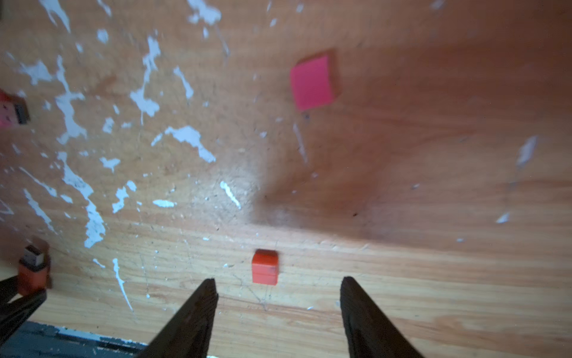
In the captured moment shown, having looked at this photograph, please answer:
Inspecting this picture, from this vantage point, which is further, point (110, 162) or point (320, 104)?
point (110, 162)

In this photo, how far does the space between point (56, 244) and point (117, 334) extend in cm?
9.4

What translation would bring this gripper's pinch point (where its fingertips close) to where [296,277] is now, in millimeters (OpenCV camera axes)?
(11, 14, 41)

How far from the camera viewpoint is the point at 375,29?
8.8 cm

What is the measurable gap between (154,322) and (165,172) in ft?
0.439

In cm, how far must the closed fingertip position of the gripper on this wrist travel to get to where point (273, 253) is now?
3.8

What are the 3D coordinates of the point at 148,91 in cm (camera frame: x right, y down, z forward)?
(-7.3, -4.3, 11.1)

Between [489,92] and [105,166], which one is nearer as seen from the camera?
[489,92]

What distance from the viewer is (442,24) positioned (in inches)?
3.30

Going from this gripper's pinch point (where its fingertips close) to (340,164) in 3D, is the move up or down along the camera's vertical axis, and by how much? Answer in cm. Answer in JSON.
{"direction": "up", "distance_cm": 5.6}

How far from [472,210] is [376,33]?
0.319 feet

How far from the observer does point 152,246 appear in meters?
0.146

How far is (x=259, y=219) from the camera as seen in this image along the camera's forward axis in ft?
0.414

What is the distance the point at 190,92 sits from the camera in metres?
0.107

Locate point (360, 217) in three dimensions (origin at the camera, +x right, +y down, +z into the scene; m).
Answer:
(0.047, 0.023, 0.116)

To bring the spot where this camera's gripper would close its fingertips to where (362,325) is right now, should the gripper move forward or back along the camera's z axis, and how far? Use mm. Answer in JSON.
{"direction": "back", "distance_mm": 17}

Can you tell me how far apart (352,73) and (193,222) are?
125 millimetres

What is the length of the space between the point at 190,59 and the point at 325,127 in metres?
0.076

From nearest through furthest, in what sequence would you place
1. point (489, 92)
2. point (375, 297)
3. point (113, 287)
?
point (489, 92)
point (375, 297)
point (113, 287)

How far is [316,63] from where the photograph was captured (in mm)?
88

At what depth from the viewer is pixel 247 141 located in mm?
112

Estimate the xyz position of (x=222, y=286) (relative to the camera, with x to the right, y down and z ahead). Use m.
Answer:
(-0.043, 0.077, 0.148)

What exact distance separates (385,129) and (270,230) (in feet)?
0.276

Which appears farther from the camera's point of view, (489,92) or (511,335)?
(511,335)

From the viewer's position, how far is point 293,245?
129 millimetres

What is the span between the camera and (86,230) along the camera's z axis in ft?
0.492

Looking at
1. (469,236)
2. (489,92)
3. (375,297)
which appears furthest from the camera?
(375,297)
